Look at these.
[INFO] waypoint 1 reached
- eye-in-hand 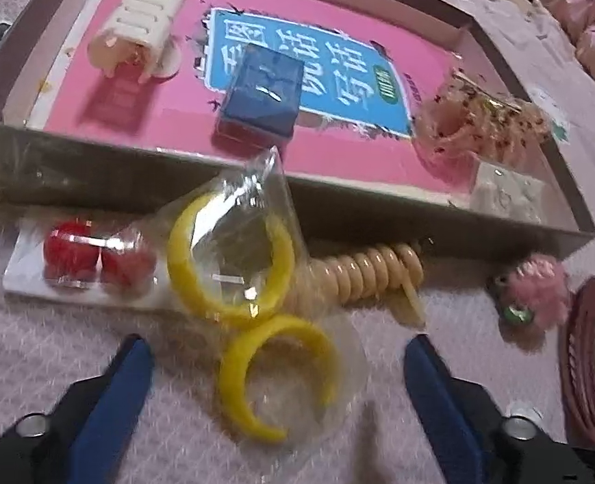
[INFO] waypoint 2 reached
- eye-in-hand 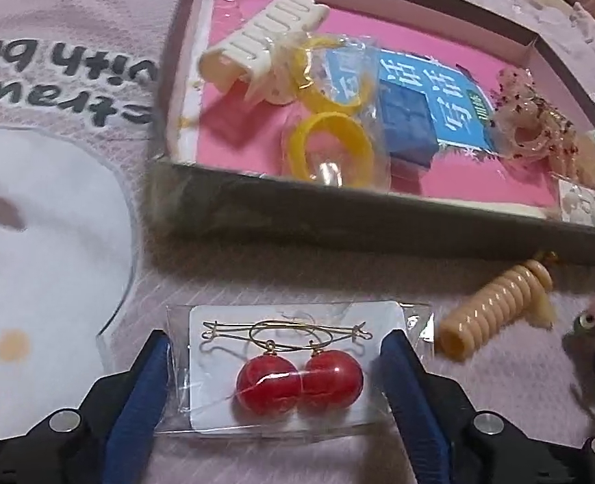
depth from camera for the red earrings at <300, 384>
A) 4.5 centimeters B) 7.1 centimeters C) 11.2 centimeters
C

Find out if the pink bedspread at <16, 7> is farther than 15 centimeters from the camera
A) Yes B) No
A

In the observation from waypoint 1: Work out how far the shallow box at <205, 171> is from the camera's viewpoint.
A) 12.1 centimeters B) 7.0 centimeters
A

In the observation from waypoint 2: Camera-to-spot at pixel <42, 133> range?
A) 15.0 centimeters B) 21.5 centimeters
A

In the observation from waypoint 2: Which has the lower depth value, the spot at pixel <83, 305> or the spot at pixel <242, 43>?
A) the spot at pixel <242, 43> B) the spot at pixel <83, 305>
B

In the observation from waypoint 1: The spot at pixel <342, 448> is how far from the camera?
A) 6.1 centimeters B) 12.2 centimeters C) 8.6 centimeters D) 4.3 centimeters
B

